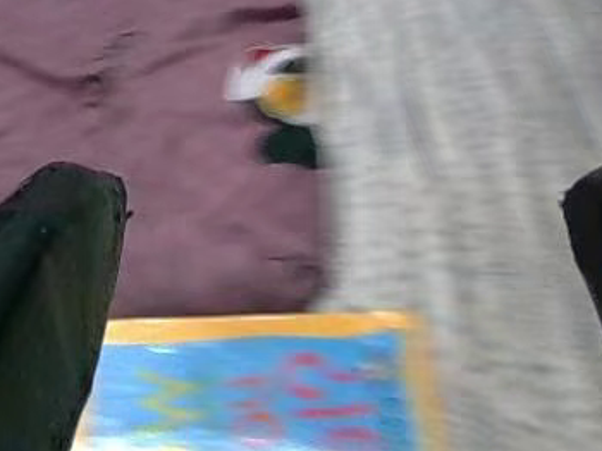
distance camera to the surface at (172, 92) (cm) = 51.2
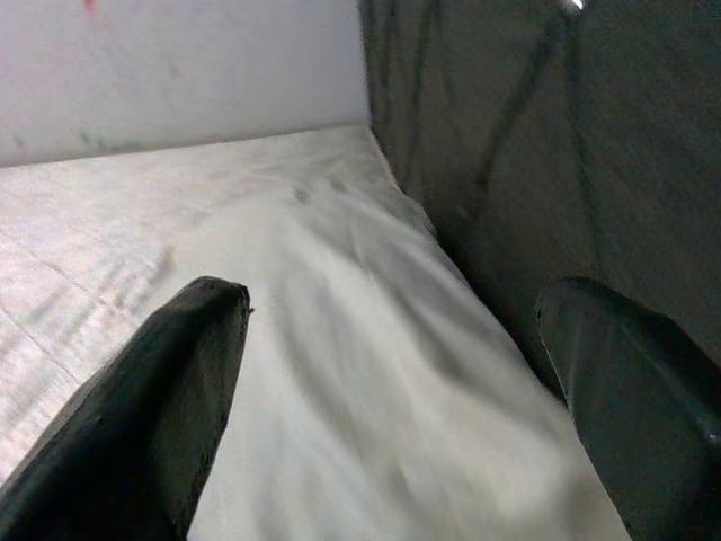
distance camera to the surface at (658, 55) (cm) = 18.5
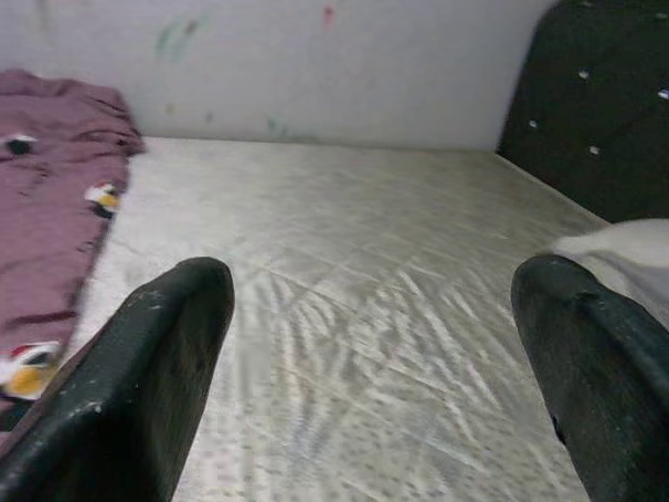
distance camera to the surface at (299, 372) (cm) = 61.0
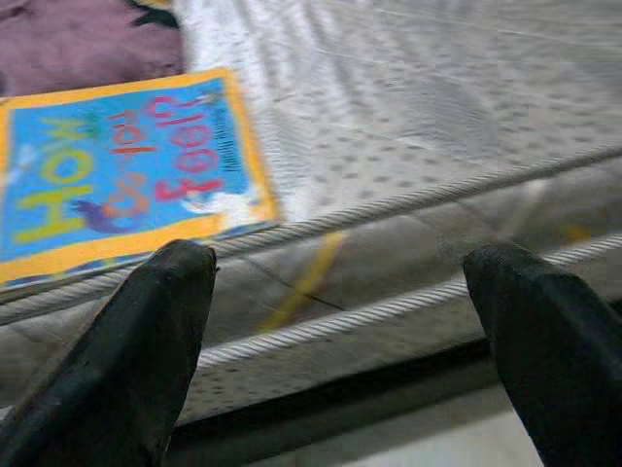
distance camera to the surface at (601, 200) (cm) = 26.7
